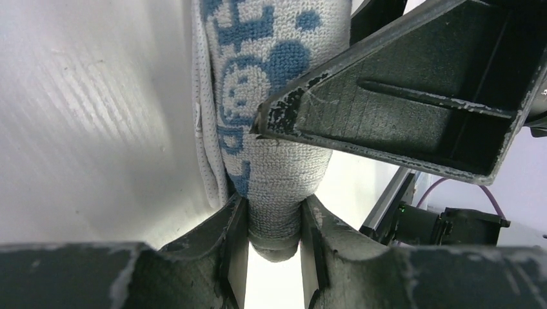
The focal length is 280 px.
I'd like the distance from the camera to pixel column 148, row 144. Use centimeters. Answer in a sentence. Pixel column 148, row 144 is at a depth of 11.5cm.
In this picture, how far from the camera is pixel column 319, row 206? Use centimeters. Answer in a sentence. Relative to the camera, pixel column 319, row 206 sits at a depth of 10.7cm.
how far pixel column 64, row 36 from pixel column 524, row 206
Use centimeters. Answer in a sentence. Measured in 3D, the distance from pixel column 64, row 36 to pixel column 524, row 206 is 83.8cm.
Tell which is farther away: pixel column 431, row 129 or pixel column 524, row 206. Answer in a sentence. Of pixel column 431, row 129 and pixel column 524, row 206, the more remote from the camera is pixel column 524, row 206.
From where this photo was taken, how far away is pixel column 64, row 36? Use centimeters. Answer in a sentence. In this image, the depth of pixel column 64, row 36 is roughly 8.6cm.
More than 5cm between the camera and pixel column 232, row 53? yes
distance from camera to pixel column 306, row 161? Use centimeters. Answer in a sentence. Measured from the camera, pixel column 306, row 161 is 10.9cm away.
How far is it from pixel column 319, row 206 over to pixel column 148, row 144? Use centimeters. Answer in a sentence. The Euclidean distance from pixel column 319, row 206 to pixel column 148, row 144 measures 7.4cm.
